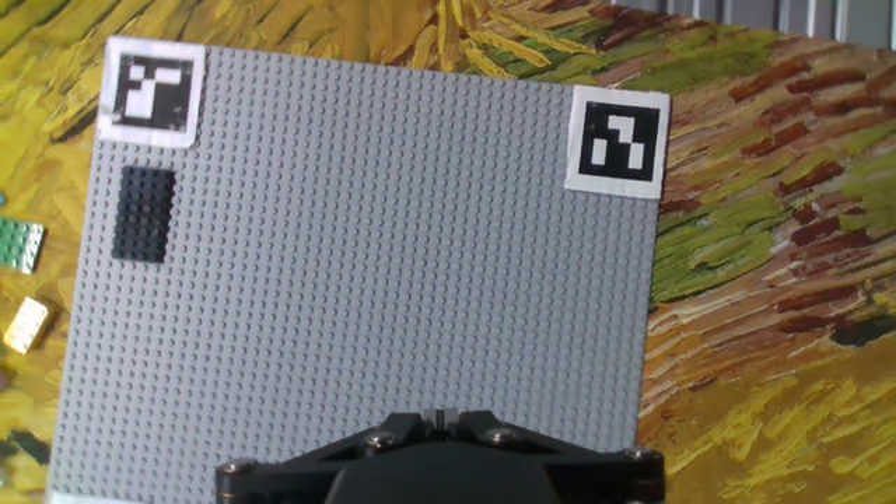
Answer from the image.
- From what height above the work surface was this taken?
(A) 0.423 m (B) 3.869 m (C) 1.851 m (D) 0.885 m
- (A)
